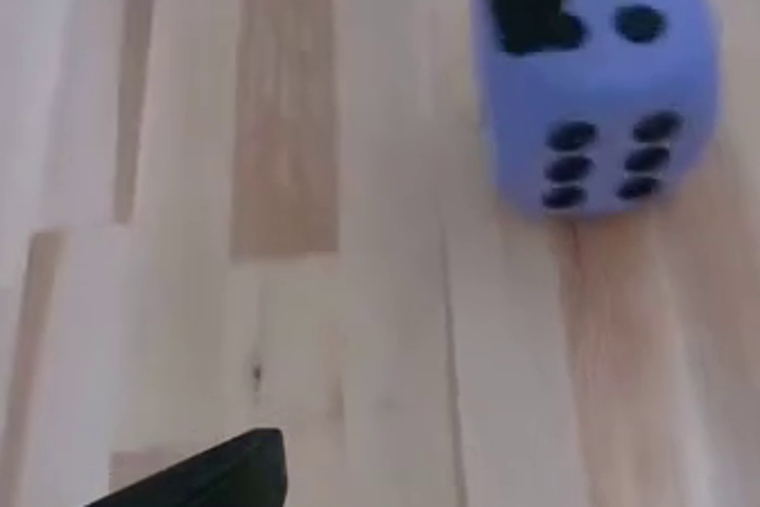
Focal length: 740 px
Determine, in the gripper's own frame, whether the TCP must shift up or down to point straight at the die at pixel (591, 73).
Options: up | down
up
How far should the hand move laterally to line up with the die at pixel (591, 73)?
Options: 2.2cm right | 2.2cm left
2.2cm right
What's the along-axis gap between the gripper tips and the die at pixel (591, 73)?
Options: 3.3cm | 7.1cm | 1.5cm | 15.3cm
15.3cm
